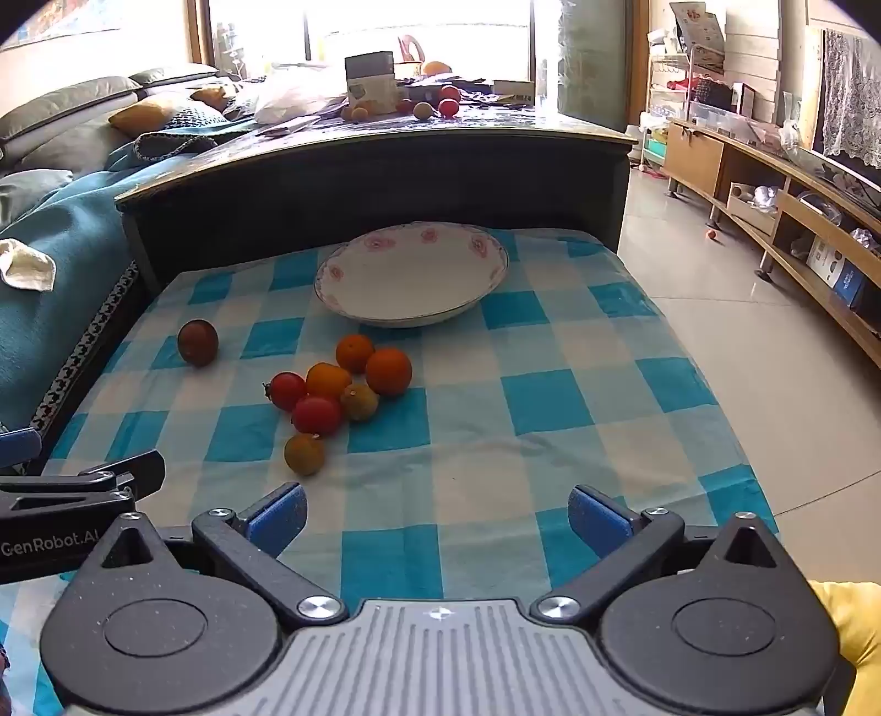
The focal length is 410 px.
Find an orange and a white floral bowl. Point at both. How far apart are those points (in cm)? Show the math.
Orange: pixel (390, 371), depth ≈ 27.1 cm
White floral bowl: pixel (408, 274), depth ≈ 38.7 cm
Offset across the image ≈ 10.0 cm
Depth offset = 38.7 − 27.1 = 11.6 cm
Total distance = √(offset across the image² + depth offset²) = √(10.0² + 11.6²) = 15.3 cm
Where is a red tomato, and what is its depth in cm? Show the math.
Position in the image: (316, 416)
Edges: (315, 434), (320, 396)
Span in the image = √((320 − 315)² + (434 − 396)²) = 38 px
Physical span ≈ 2.4 cm
Distance = focal length × physical span ÷ span in the image = 410 × 2.4 ÷ 38 = 25.9 cm
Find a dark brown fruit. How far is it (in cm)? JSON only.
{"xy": [197, 339], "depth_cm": 30.9}
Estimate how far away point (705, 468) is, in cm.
21.7
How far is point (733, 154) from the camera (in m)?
1.003
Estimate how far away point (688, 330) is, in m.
0.779
